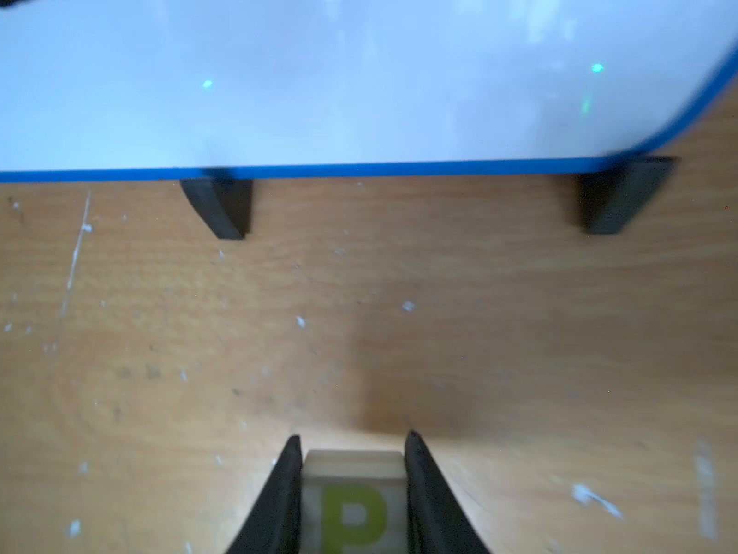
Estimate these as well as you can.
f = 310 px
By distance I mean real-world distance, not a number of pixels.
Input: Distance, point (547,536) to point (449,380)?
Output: approx 6.3 centimeters
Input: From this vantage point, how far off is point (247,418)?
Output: The camera is 12.9 centimeters from point (247,418).
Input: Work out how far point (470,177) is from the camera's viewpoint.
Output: Point (470,177) sits about 13.4 centimeters away.
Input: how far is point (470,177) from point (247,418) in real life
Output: Close to 13.4 centimeters.
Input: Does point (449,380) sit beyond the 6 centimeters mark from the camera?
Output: yep
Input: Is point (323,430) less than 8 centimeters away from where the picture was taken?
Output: nope
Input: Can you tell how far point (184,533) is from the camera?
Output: Depth: 12.7 centimeters.
